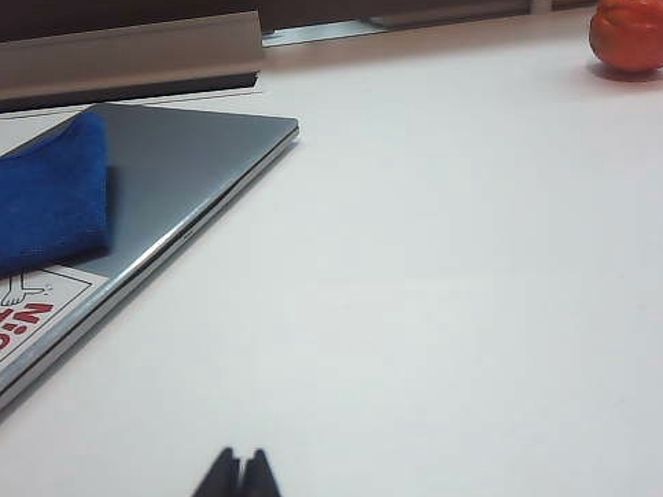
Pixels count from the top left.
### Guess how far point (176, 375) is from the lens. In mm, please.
309 millimetres.

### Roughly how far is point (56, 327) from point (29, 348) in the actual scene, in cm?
1.7 centimetres.

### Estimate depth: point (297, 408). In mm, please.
283 millimetres.

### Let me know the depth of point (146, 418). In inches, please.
11.4 inches.

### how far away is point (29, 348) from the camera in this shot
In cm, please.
31.1 centimetres.

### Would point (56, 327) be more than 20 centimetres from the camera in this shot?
Yes.

